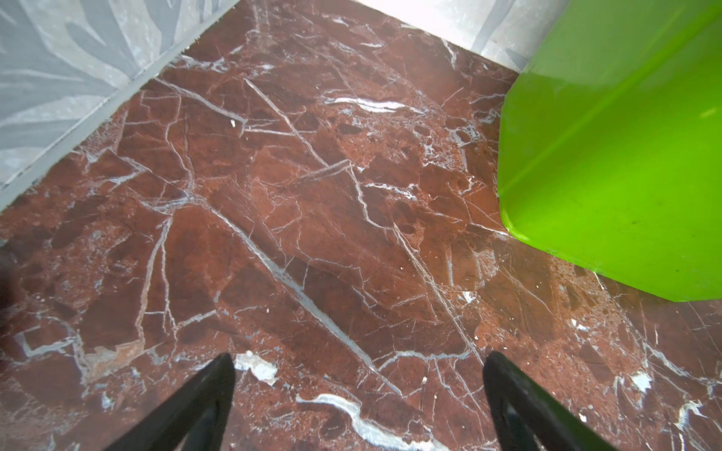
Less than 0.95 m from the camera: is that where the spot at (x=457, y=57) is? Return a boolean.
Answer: true
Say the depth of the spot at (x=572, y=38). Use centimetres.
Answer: 24.0 cm
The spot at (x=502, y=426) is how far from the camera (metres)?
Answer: 0.083 m
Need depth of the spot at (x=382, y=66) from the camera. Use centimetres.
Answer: 34.2 cm
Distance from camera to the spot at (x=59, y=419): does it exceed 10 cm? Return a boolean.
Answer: true
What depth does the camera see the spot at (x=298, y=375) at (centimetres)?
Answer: 18.4 cm
